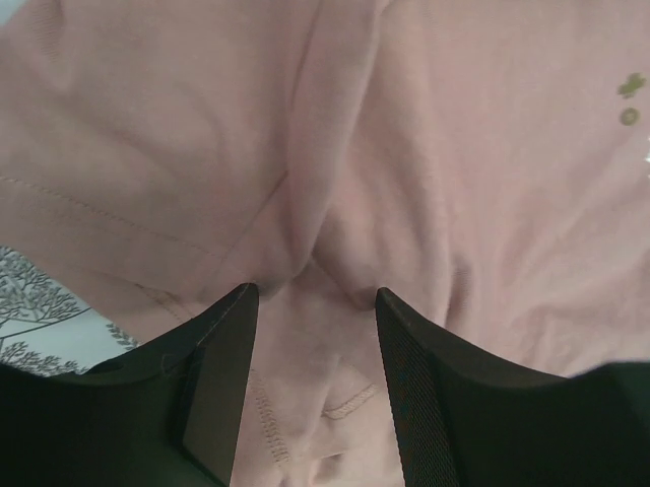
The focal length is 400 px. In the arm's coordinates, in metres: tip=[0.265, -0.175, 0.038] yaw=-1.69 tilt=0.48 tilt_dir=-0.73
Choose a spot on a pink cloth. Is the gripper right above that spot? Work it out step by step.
Pink cloth: pixel (321, 151)
Going straight down, the gripper lands at: (306, 282)
Gap right in the image ≈ 0.002 m
Gap up in the image ≈ 0.055 m
Image right, in the arm's axes = (cos(yaw), sin(yaw)) = (cos(-1.69), sin(-1.69)) = (-0.119, -0.993)
Image up, in the arm's axes = (-sin(yaw), cos(yaw)) = (0.993, -0.119)
Move = gap right * image right + gap up * image up = 0.002 * (-0.119, -0.993) + 0.055 * (0.993, -0.119) = (0.054, -0.009) m
Goal = tip + move = (0.265, -0.175) + (0.054, -0.009) = (0.319, -0.184) m
Length of the move = sqrt(0.054^2 + (-0.009)^2) = 0.055 m
Lined up (within 0.02 m)? 0.055 >= 0.02, so no
